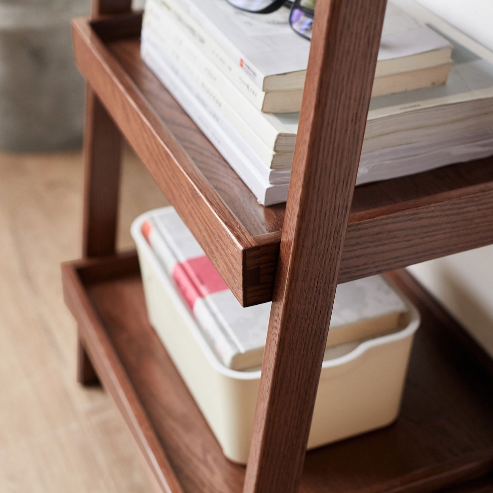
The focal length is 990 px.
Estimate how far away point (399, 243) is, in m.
0.77
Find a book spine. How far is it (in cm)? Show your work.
Position in the image: (204, 121)
Edge pixels: (142, 39), (266, 204)
Size in pixels = sqrt((266 - 142)**2 + (204 - 39)**2) = 206 px
Real size ~ 18.2 cm
Depth = focal length * real size / size in pixels = 990 * 18.2 / 206 = 87.5 cm
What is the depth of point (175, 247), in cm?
106.1
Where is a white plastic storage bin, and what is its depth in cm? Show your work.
Position in the image: (236, 393)
Edge pixels: (151, 324), (397, 408)
Size in pixels = sqrt((397 - 151)**2 + (408 - 324)**2) = 260 px
Real size ~ 26.0 cm
Depth = focal length * real size / size in pixels = 990 * 26.0 / 260 = 99.0 cm
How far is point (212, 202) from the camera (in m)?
0.77
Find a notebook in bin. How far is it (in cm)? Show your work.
Position in the image: (253, 321)
Edge pixels: (144, 236), (395, 329)
Size in pixels = sqrt((395 - 144)**2 + (329 - 236)**2) = 268 px
Real size ~ 26.4 cm
Depth = focal length * real size / size in pixels = 990 * 26.4 / 268 = 97.5 cm
